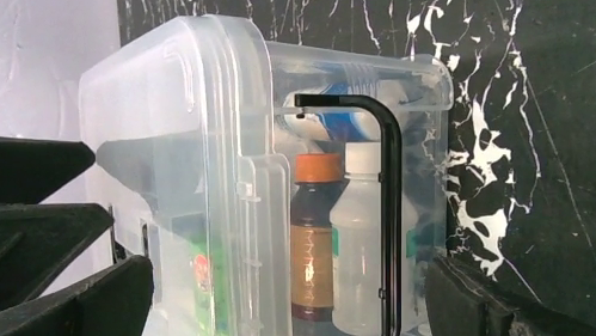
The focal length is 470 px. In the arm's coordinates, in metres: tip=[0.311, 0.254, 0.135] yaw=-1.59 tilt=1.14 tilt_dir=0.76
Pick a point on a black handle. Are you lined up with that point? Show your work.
Black handle: at (391, 177)
Going straight down, the gripper lands at: (506, 224)
Error right in the image ≈ -0.009 m
Error up in the image ≈ 0.024 m
Image right, in the arm's axes = (cos(yaw), sin(yaw)) = (cos(-1.59), sin(-1.59)) = (-0.019, -1.000)
Image up, in the arm's axes = (-sin(yaw), cos(yaw)) = (1.000, -0.019)
Move = error right × image right + error up × image up = -0.009 × (-0.019, -1.000) + 0.024 × (1.000, -0.019) = (0.024, 0.009) m
Target = tip + move = (0.311, 0.254) + (0.024, 0.009) = (0.335, 0.263) m
Distance to move = √(0.024² + 0.009²) = 0.026 m
Lined up (within 0.02 m)? 0.026 ≥ 0.02, so no
